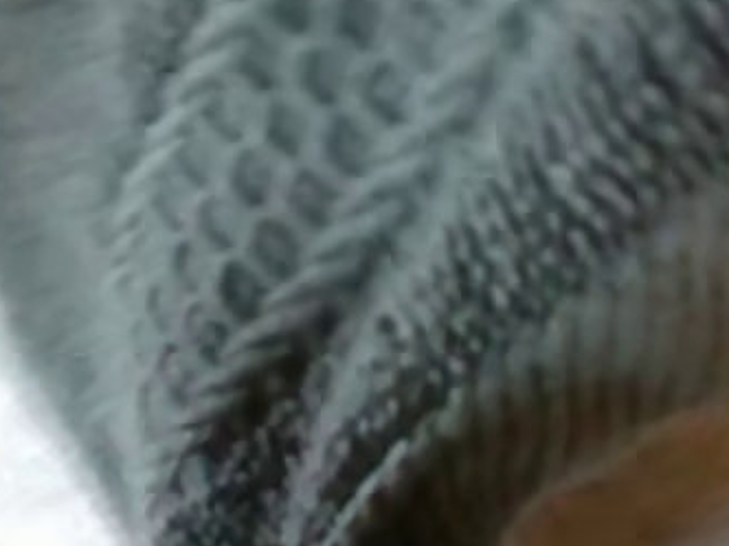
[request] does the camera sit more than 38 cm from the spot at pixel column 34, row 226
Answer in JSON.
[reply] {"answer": false}
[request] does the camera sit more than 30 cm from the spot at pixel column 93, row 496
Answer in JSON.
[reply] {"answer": false}
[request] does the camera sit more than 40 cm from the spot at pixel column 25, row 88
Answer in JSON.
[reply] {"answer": false}
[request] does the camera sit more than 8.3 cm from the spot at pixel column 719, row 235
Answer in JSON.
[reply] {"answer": true}
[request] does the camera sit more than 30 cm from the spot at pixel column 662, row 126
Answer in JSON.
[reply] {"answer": false}
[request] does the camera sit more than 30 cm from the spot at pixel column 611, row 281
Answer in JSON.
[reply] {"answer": false}
